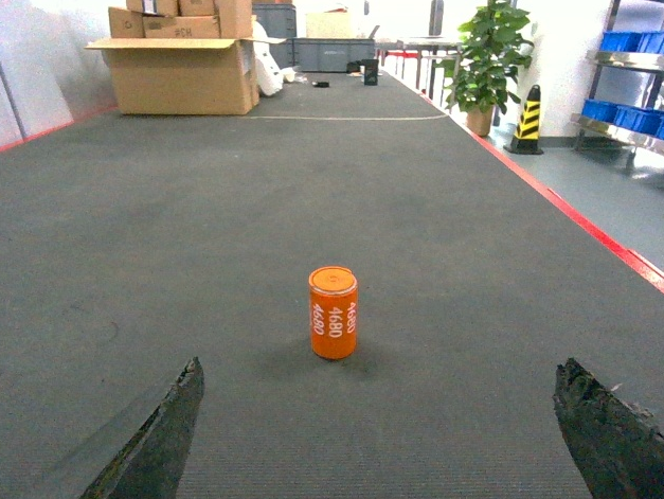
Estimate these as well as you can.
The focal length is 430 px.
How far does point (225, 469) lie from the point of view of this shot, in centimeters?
30
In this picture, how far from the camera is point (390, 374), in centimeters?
38
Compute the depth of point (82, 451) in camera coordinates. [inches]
3
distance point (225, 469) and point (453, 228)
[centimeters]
49
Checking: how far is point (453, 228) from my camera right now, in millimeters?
668
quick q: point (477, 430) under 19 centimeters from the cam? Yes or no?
No
